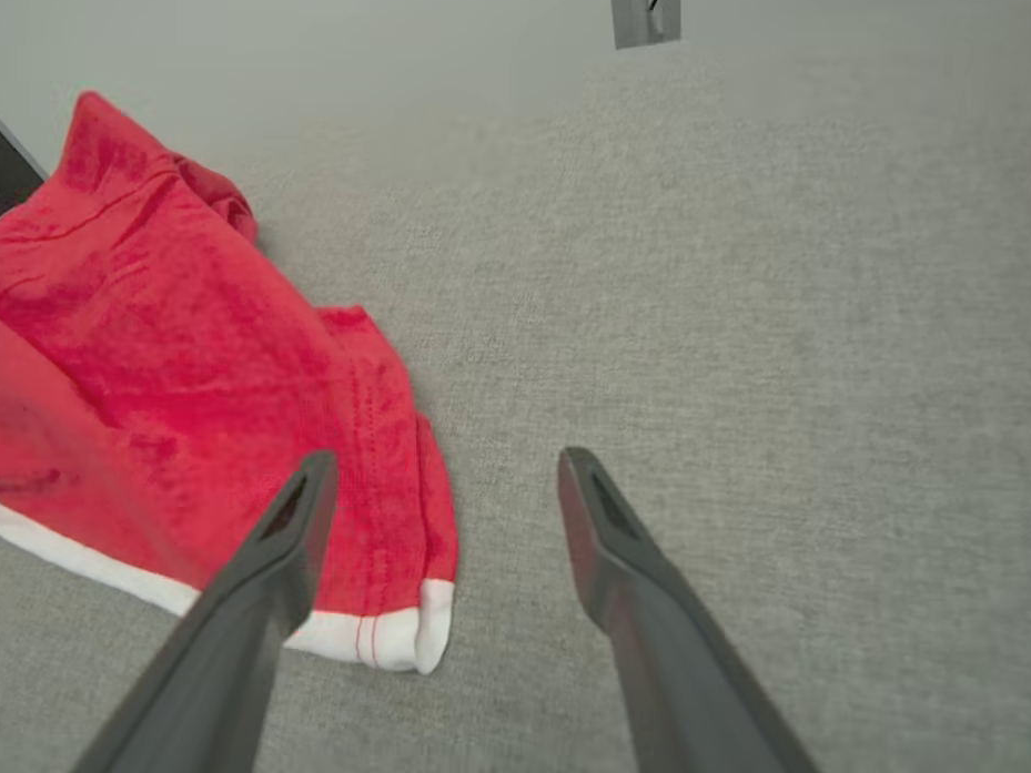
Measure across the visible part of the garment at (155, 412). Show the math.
True size: about 13.4 cm
Opposite edges: (58, 563), (259, 252)
Size in the image = sqrt((259 - 58)^2 + (563 - 252)^2) = 370 px
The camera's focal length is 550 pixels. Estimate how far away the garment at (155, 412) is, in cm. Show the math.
Distance = focal length * true size / size in the image = 550 * 13.4 / 370 = 19.9 cm
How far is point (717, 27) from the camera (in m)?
0.524
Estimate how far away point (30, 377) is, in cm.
18.9
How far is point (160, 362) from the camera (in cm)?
19.4
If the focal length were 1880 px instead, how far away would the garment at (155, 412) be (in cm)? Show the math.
Distance = focal length * true size / size in the image = 1880 * 13.4 / 370 = 68.1 cm
